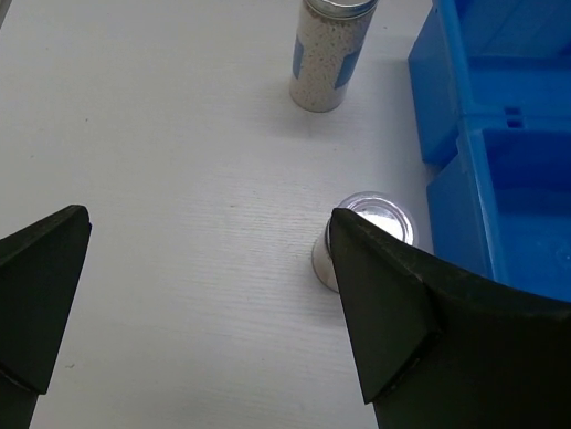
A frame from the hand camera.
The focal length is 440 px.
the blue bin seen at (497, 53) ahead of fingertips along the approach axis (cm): 30.2
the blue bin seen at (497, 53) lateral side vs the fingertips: right
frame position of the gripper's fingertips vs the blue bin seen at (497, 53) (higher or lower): lower
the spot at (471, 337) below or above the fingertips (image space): below
